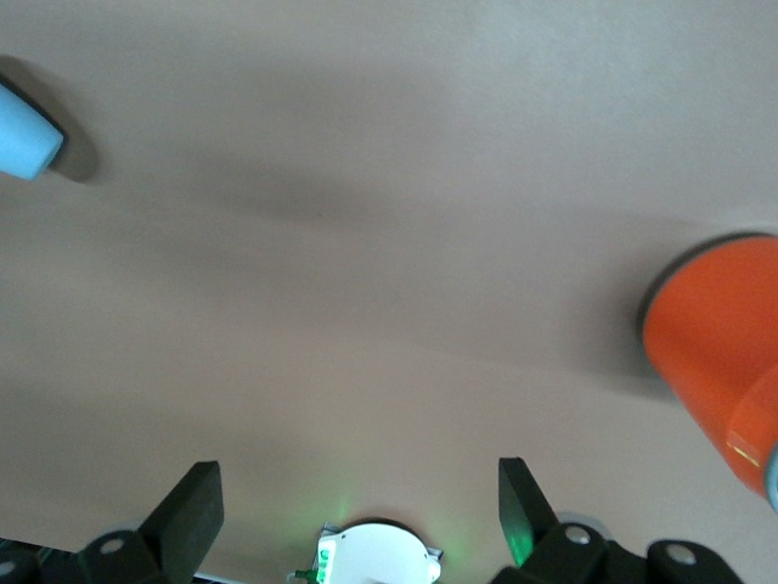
> fingertips—the orange can at (709, 315) distance (cm)?
37.2 cm
